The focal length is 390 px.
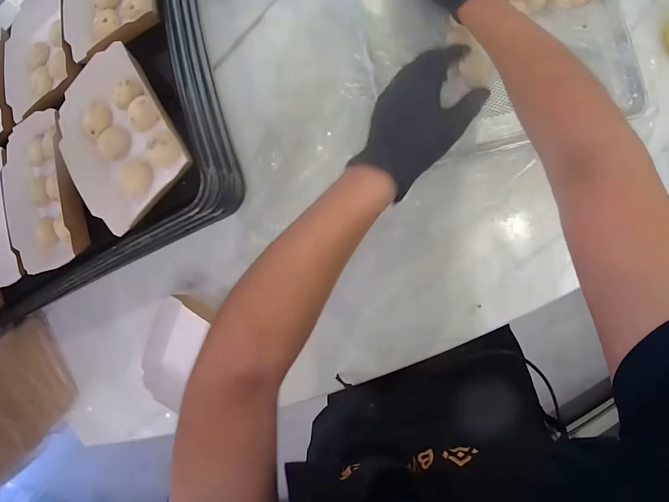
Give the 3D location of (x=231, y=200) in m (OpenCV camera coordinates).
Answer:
(-0.124, -0.056, 0.443)

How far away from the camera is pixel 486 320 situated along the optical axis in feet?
1.69

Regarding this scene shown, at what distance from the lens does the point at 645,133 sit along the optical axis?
395 millimetres

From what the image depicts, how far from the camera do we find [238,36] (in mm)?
471

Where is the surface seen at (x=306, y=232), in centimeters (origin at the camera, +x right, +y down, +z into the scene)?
(-2.3, -1.5, 31.4)

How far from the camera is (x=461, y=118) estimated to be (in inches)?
12.11

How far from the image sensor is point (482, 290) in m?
0.51

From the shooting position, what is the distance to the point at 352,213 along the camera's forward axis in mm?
307

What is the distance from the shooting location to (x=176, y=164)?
0.34 m

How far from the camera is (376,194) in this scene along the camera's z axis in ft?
1.02

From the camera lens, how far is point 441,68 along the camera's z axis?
31.3 cm

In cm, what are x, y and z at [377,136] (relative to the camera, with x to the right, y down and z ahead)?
(3.6, -10.1, 32.9)
